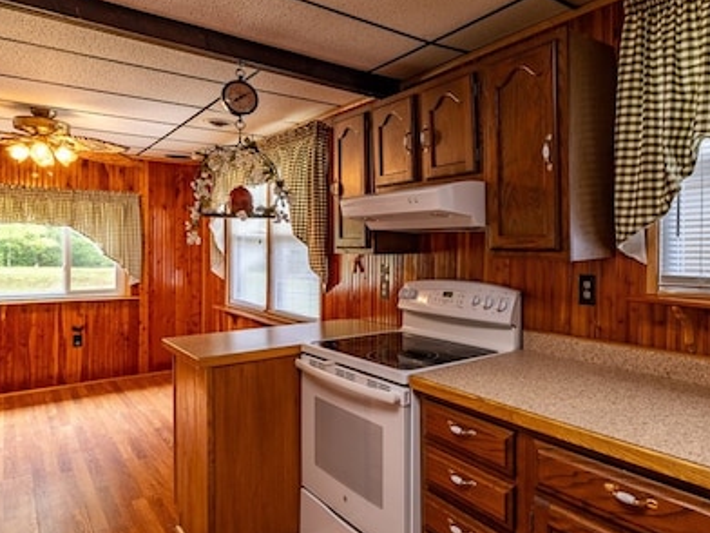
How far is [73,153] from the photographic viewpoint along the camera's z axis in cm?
398

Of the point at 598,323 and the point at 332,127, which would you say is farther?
the point at 332,127

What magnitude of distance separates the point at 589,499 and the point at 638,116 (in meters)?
1.19

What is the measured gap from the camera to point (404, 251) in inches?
110

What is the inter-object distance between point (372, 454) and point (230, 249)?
12.3 feet

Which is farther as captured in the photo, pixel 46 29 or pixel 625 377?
pixel 46 29

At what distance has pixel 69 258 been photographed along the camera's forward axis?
5556 mm

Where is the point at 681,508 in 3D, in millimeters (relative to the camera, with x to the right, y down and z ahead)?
(709, 525, 1048)

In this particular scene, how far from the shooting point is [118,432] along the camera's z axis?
4.15 m

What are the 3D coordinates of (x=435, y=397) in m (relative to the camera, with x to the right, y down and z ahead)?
(0.28, 0.44, 1.74)

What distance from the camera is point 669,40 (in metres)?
1.51

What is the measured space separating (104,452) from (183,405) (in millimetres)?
1609

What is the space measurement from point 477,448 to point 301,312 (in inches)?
107

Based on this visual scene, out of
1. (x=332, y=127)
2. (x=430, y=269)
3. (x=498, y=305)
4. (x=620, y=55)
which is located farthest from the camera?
(x=332, y=127)

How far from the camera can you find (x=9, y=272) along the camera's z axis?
5.34 meters

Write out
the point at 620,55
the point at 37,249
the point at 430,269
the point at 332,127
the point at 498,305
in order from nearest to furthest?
the point at 620,55, the point at 498,305, the point at 430,269, the point at 332,127, the point at 37,249

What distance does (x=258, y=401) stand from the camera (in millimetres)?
2405

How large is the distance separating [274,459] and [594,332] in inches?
59.4

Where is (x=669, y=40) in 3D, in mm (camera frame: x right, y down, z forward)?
(996, -715, 1514)

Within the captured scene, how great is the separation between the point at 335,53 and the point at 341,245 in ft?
3.26

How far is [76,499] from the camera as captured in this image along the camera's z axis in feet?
10.3

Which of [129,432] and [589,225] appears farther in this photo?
[129,432]

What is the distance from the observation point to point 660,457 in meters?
1.07
